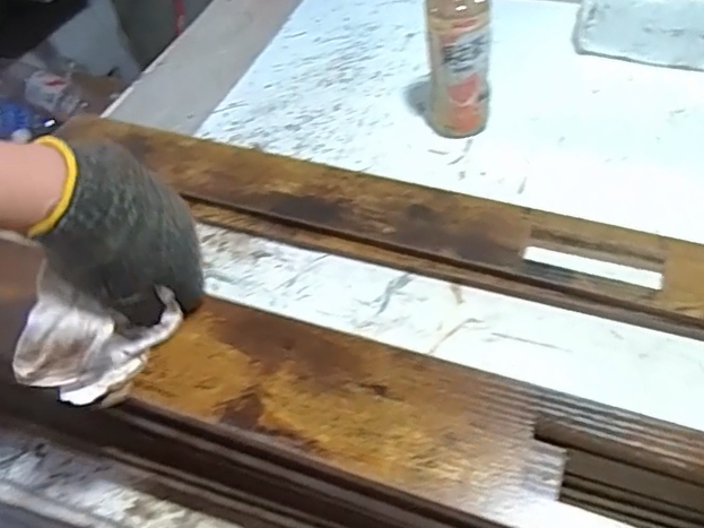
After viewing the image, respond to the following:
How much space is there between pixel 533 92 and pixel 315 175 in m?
0.301

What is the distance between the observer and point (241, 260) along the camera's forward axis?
0.655 m

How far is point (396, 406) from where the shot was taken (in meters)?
0.388

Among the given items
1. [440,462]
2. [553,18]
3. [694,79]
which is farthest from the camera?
[553,18]

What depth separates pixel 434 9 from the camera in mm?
635

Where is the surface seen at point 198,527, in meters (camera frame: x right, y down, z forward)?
(-0.109, 0.189, 0.485)

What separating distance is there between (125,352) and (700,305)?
44.8 cm

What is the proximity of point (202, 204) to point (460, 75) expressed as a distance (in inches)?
12.18

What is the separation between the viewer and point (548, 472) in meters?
0.377

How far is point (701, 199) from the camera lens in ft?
2.044

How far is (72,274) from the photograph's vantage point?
365 mm

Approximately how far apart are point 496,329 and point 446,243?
0.097 m

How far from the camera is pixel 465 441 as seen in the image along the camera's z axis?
0.368 metres

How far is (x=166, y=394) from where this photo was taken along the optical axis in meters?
0.418

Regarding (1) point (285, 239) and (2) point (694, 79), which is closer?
(1) point (285, 239)

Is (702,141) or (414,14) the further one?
(414,14)

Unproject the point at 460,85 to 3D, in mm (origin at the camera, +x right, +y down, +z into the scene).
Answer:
(120, -197, 668)

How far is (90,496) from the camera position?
51.5 centimetres

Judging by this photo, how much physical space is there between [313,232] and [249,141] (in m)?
0.197

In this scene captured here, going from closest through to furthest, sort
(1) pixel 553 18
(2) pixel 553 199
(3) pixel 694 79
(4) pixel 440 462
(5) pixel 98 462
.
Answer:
(4) pixel 440 462 → (5) pixel 98 462 → (2) pixel 553 199 → (3) pixel 694 79 → (1) pixel 553 18

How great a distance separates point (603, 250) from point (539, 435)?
0.845 feet

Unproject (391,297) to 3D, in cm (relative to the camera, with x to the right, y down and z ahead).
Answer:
(4.0, 2.9, 59.6)

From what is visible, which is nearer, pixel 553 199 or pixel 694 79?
pixel 553 199
